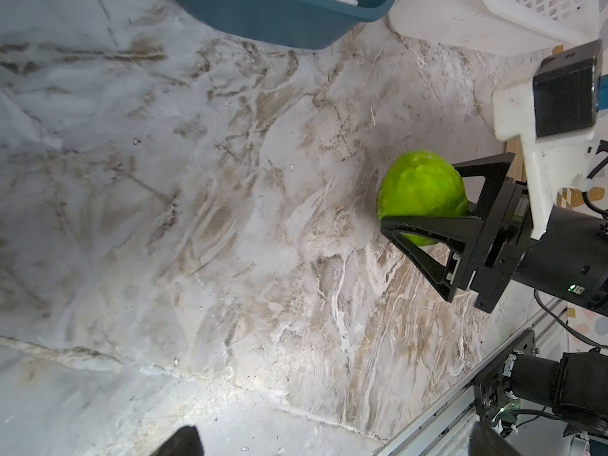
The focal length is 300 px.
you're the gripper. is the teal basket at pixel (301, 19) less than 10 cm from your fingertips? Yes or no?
No.
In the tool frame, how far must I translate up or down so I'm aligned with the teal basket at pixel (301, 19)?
13.4 cm up.
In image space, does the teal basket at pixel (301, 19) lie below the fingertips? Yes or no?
No.
